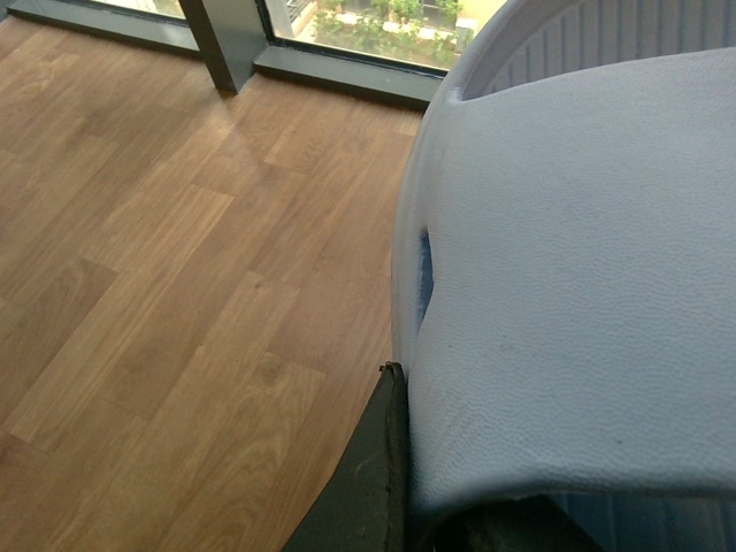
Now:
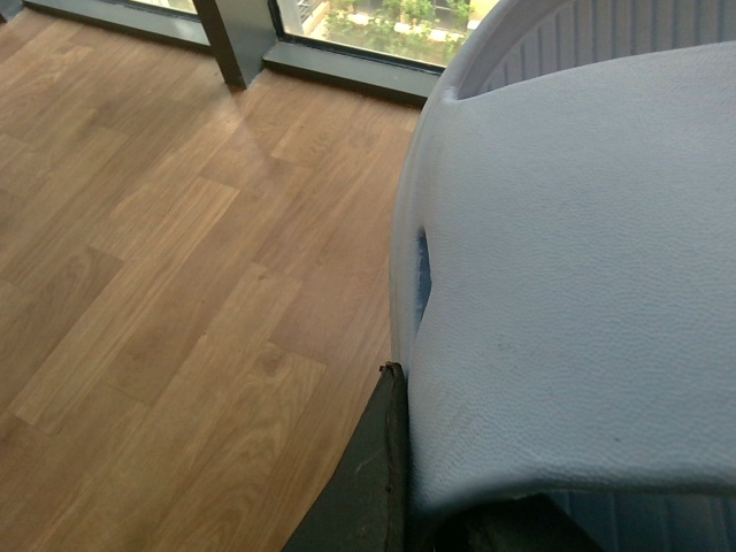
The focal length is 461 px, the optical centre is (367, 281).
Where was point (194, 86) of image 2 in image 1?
[185, 92]
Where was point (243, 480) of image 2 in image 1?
[245, 493]
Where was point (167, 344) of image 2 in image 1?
[164, 356]
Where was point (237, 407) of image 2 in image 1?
[237, 419]
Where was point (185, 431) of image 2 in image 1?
[185, 445]
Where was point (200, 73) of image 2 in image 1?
[190, 78]
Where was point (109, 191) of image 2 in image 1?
[101, 201]
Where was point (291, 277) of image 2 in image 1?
[288, 285]
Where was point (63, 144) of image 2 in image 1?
[53, 154]
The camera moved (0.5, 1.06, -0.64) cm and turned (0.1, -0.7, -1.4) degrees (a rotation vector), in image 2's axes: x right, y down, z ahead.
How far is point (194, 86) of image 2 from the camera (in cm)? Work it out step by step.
Match in image 1: (185, 92)
Lens distortion: small
With the camera's turn undone = (185, 92) rotated by (-0.1, 0.7, 1.4) degrees = (196, 90)
Shift in y = 90 - 86 = 4 px, too small to triangulate
Estimated depth: about 108.6 cm
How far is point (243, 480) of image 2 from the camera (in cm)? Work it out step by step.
Match in image 1: (245, 493)
Lens distortion: small
With the camera's turn undone = (245, 493) rotated by (-0.1, 0.7, 1.4) degrees = (246, 490)
Shift in y = 490 - 480 = 10 px
Pixels from centre = 490 - 281 = 209 px
Depth = (focal length * move down - pixels from centre * move ahead) / shift = (461 * 1.06 - 209 * (-0.64)) / 10 = (488.66 - (-133.76)) / 10 = 622.42 / 10 = 62.2 cm
